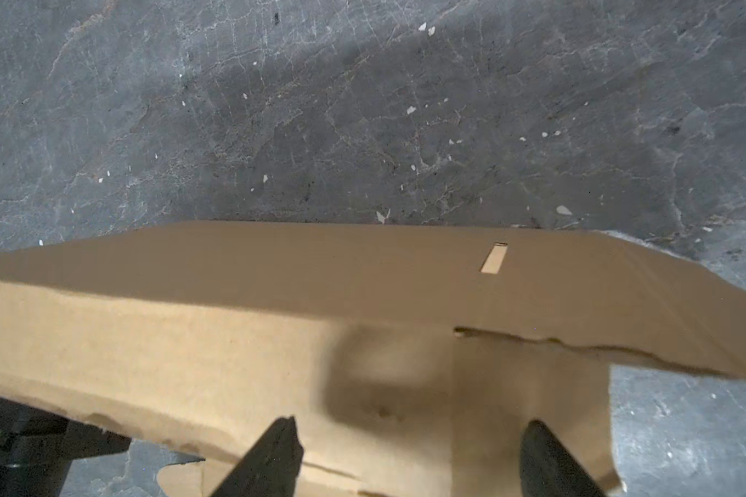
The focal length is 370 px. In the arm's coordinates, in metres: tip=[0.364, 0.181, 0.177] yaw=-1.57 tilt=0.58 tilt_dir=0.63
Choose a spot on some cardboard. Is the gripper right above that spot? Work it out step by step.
Cardboard: pixel (396, 388)
Going straight down, the gripper lands at: (406, 435)
Gap right in the image ≈ -0.002 m
Gap up in the image ≈ 0.011 m
Image right, in the arm's axes = (cos(yaw), sin(yaw)) = (cos(-1.57), sin(-1.57)) = (0.001, -1.000)
Image up, in the arm's axes = (-sin(yaw), cos(yaw)) = (1.000, 0.001)
Move = gap right · image right + gap up · image up = -0.002 · (0.001, -1.000) + 0.011 · (1.000, 0.001) = (0.011, 0.002) m
Goal = tip + move = (0.364, 0.181) + (0.011, 0.002) = (0.375, 0.183) m
Length of the move = √(0.011² + 0.002²) = 0.011 m
Lined up (within 0.02 m)? 0.011 < 0.02, so yes
